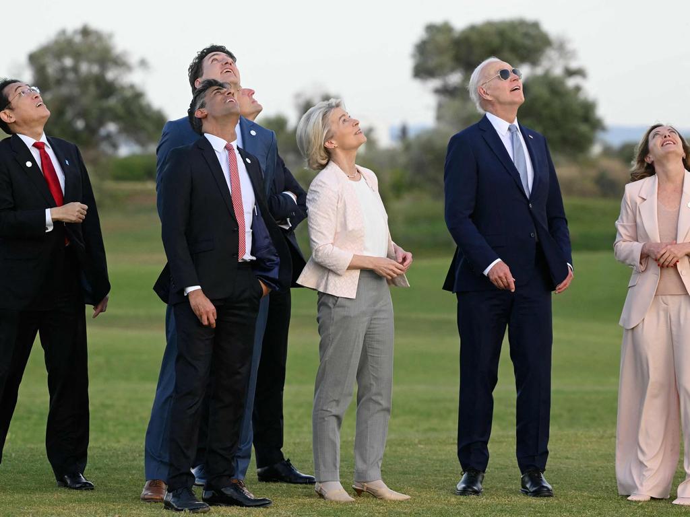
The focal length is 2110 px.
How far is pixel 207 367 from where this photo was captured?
11109mm

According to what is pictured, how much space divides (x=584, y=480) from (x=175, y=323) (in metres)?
3.44

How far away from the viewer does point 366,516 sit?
1040 centimetres

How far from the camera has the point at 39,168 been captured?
12.6 metres

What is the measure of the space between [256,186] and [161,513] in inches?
81.9

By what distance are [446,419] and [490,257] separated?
527 inches

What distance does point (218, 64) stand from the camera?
42.0 ft

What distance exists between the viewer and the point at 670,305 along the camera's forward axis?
1252cm

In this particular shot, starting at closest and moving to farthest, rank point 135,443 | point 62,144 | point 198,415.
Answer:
point 198,415 → point 62,144 → point 135,443

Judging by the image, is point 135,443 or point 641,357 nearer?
point 641,357

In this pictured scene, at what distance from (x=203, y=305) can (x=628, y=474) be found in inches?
121

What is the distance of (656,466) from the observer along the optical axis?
40.4ft

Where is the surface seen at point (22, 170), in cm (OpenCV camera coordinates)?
(-191, -52, 1251)

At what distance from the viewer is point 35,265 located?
12430 mm

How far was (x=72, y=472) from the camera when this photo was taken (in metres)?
12.7

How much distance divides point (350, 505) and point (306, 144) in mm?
2301

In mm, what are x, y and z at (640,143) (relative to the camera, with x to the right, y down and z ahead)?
(1837, -719, 13133)

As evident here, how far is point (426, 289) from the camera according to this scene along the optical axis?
206 feet

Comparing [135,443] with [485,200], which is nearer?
[485,200]

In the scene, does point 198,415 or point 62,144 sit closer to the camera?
point 198,415

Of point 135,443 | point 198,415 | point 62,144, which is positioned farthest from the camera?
point 135,443

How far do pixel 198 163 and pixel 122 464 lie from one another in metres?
4.36

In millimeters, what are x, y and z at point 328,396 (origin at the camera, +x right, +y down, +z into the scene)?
(-93, 783, 11937)
